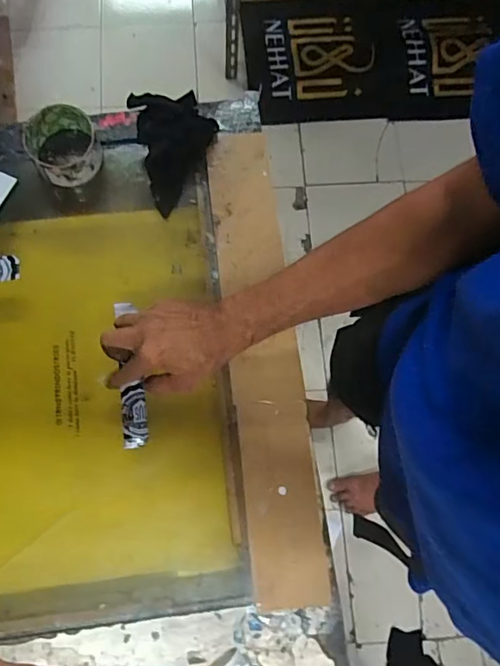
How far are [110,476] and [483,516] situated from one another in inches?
16.16

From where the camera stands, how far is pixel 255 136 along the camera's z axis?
2.019 feet

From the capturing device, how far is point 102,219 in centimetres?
61.7

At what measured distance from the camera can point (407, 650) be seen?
1.23 m

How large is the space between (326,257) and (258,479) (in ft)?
0.80

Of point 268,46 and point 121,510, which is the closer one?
point 121,510

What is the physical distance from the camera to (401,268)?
1.467 ft

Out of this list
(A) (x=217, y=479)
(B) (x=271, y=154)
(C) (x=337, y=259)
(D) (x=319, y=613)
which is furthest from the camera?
(B) (x=271, y=154)

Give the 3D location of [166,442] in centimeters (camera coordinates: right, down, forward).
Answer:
(-9.9, 12.5, 58.1)

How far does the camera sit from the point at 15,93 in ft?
4.68

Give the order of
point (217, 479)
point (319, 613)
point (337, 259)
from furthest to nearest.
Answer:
point (217, 479)
point (319, 613)
point (337, 259)

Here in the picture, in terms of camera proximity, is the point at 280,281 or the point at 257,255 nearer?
the point at 280,281

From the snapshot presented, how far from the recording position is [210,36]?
1.51 m

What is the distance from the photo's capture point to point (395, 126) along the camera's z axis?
59.38 inches

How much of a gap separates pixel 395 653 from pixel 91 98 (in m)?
1.68

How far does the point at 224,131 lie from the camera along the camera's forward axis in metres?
0.61

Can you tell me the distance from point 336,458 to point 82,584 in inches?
35.44

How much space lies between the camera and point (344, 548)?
1291 mm

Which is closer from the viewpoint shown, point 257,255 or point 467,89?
point 257,255

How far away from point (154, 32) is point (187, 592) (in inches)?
60.61

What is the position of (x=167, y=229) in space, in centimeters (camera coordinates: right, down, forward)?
(-10.5, -13.0, 61.6)

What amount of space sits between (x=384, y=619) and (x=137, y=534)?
3.089ft

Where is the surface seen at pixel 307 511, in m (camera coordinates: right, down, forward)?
(0.056, 0.184, 0.535)
